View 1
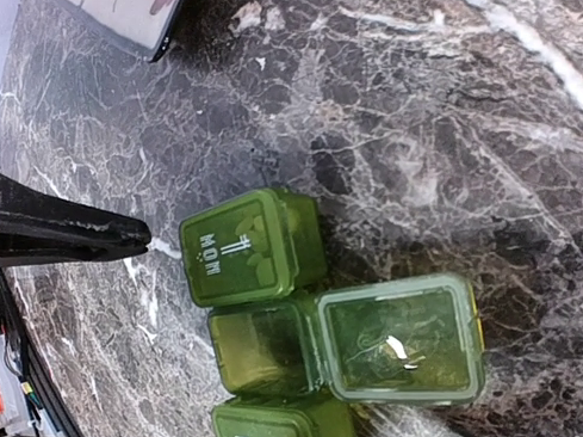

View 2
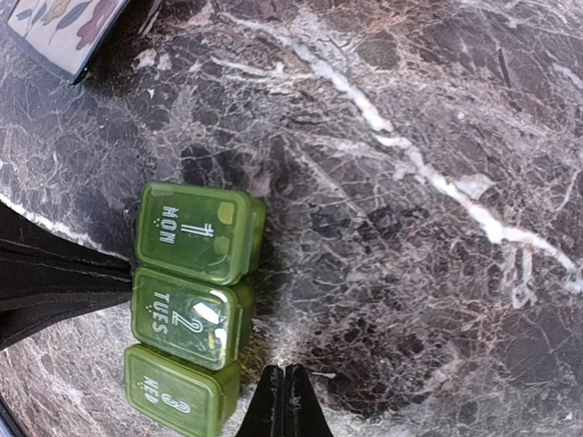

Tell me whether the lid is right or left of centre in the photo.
left
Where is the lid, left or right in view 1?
right
